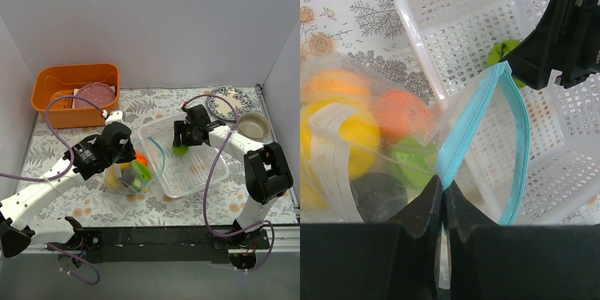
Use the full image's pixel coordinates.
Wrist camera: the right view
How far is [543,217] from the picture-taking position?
0.34 meters

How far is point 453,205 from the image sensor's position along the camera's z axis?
0.10m

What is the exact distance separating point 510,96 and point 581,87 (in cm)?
29.2

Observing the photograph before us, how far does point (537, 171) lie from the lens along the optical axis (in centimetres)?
42.4

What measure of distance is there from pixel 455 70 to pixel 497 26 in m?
0.11

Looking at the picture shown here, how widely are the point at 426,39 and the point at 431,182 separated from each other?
0.947 ft

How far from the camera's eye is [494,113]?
15.81 inches

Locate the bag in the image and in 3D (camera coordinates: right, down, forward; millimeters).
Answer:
(326, 162), at (-100, 10, 195)

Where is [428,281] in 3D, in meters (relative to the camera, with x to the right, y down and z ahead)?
(-0.006, 0.035, 0.065)

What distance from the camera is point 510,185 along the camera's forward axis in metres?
0.42

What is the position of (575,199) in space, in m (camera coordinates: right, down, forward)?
(0.179, 0.070, 0.350)

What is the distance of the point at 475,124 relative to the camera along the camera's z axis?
0.14m

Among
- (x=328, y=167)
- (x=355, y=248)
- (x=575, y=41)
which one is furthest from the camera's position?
(x=575, y=41)

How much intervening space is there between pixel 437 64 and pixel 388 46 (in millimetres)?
74

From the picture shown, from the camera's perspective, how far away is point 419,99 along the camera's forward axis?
0.34 m

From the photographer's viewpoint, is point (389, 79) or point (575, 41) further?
point (389, 79)

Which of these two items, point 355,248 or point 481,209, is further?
point 481,209

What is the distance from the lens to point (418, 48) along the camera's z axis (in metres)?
0.25
